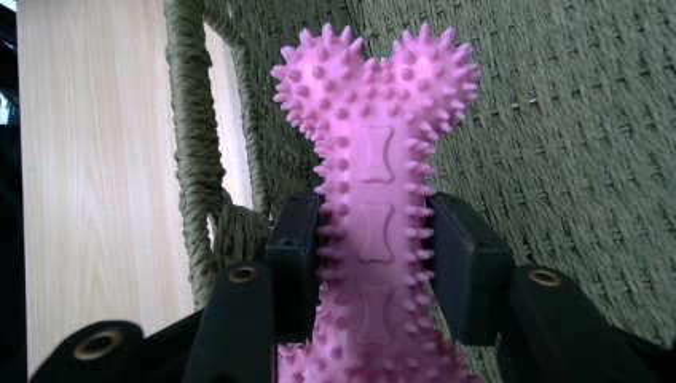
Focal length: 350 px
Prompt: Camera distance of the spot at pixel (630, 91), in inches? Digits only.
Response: 7.0

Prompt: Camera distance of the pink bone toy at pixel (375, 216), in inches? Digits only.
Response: 3.0

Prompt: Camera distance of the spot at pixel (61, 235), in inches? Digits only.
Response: 10.7

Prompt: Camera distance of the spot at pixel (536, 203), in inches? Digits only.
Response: 7.2

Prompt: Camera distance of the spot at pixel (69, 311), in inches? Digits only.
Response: 10.1

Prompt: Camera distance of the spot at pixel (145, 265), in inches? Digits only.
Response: 9.7

